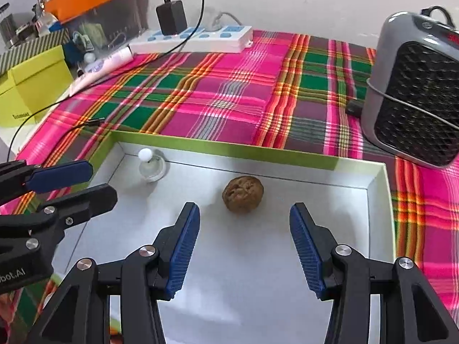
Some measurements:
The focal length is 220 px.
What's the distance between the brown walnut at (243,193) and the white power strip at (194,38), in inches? about 12.2 inches
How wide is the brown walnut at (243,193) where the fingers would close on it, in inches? about 1.1 inches
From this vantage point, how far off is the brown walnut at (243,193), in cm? about 14.9 centimetres
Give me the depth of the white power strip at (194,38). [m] about 0.344 metres
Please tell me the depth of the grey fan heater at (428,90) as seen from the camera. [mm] about 120 millimetres
